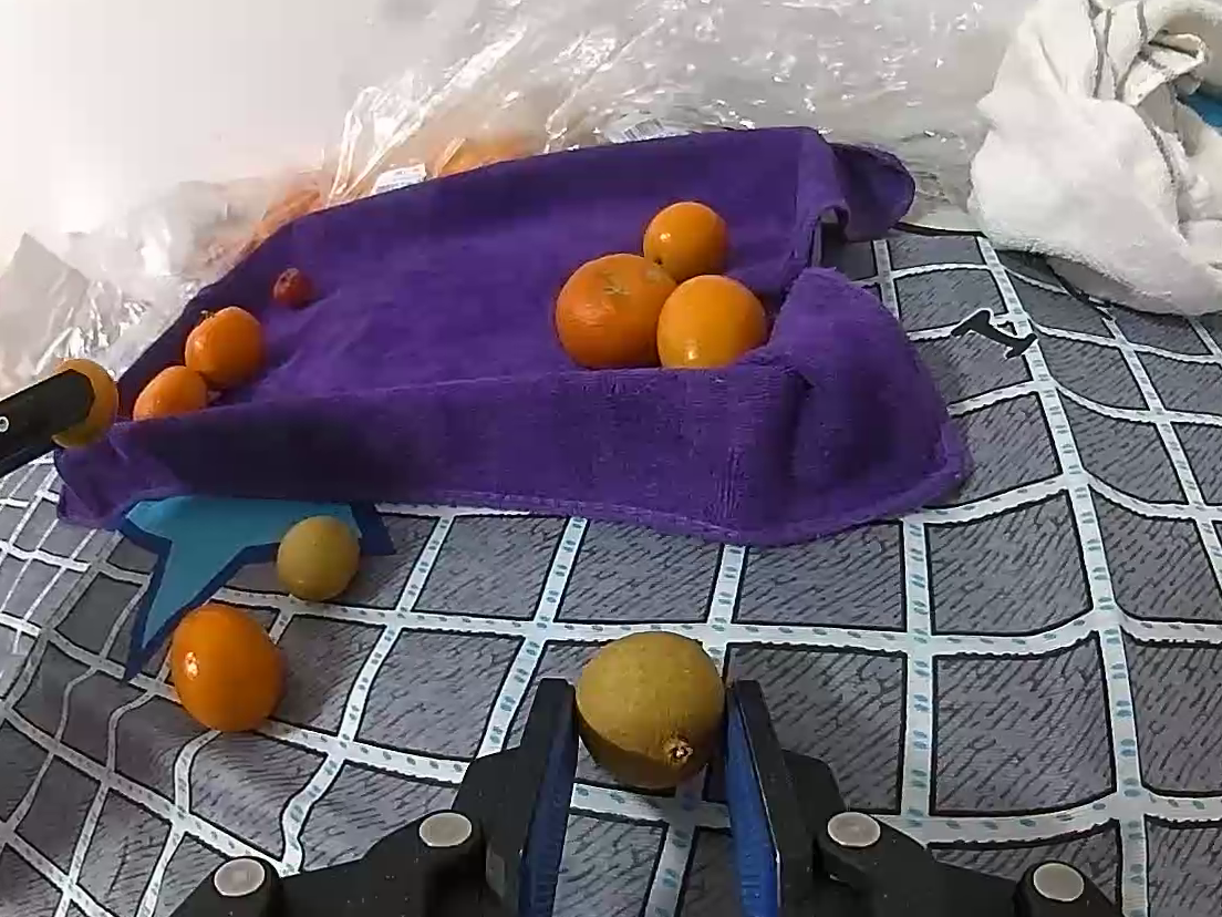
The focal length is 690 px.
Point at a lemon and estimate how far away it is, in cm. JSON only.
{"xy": [653, 710], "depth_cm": 10.7}
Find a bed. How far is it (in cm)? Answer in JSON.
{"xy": [1079, 605], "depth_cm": 12.3}
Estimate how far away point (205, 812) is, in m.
0.137
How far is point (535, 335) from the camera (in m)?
0.247
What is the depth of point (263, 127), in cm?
45.4
